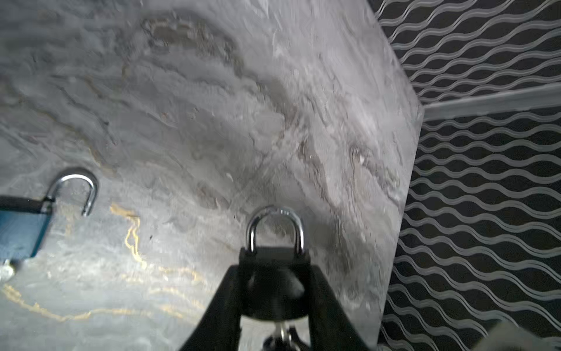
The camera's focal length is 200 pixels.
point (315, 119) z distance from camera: 36.4 centimetres.
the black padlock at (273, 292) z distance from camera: 7.8 centimetres.
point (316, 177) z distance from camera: 37.4 centimetres.
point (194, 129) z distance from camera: 23.9 centimetres.
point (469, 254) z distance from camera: 50.7 centimetres.
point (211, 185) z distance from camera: 25.5 centimetres.
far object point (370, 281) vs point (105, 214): Point (370, 281).
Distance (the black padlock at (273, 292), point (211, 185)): 19.7 centimetres.
